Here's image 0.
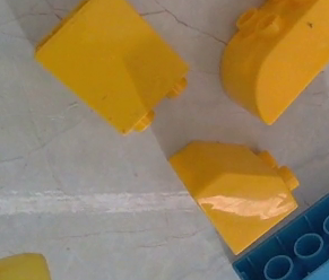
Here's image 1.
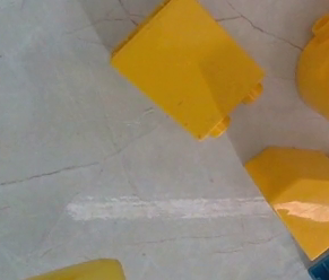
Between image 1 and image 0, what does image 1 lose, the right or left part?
right
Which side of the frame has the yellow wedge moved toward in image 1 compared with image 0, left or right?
right
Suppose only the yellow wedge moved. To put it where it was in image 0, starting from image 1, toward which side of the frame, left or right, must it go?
left
